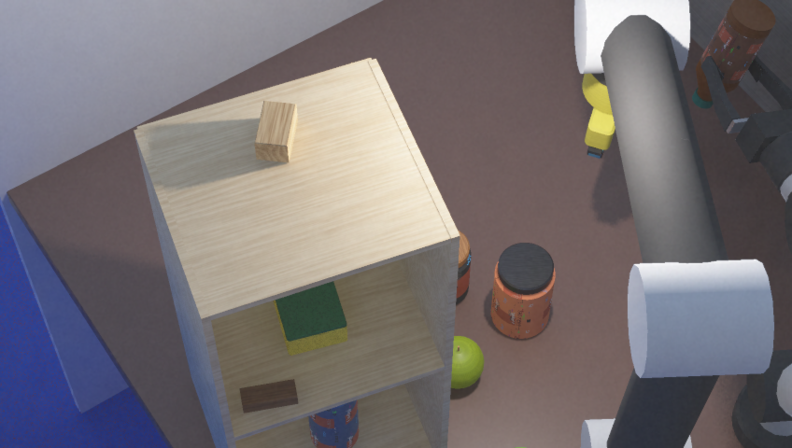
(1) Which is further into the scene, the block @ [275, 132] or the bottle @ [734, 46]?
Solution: bottle
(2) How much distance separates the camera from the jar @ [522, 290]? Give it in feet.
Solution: 6.4
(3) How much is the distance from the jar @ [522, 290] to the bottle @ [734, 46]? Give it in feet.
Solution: 1.4
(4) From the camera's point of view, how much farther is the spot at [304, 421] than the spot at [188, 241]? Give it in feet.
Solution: 1.5
